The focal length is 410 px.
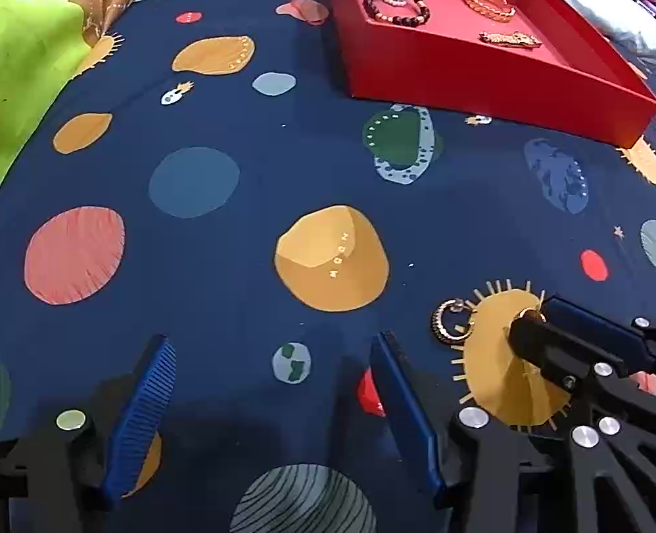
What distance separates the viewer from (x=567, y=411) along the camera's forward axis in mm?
145

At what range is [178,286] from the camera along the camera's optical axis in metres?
0.145

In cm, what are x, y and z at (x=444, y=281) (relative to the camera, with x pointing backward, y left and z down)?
(-16.5, -4.9, 0.7)

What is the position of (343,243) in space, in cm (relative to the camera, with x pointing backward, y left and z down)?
(-16.6, -0.6, -0.9)

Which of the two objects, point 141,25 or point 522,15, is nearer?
point 141,25

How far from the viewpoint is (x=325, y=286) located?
6.09 inches

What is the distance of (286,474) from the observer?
11.9 cm

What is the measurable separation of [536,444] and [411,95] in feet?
0.631

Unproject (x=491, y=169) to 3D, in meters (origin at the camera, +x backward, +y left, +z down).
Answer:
(-0.204, -0.091, -0.051)

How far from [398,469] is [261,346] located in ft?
0.215

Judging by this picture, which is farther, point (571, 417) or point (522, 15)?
point (522, 15)

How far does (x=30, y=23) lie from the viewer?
0.153 m

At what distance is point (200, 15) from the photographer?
0.250 meters

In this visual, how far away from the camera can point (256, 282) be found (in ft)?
0.495

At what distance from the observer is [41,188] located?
0.509ft

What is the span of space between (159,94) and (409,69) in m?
0.139

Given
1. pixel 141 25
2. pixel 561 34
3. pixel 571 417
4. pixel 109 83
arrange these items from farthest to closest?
1. pixel 561 34
2. pixel 141 25
3. pixel 109 83
4. pixel 571 417

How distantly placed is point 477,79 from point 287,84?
110 millimetres

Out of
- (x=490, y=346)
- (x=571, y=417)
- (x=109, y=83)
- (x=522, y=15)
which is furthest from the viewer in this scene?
(x=522, y=15)

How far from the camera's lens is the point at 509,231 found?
0.608 feet

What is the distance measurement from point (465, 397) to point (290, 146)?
13.7 cm

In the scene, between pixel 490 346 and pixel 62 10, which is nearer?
pixel 490 346

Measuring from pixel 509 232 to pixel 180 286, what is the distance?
0.499 ft
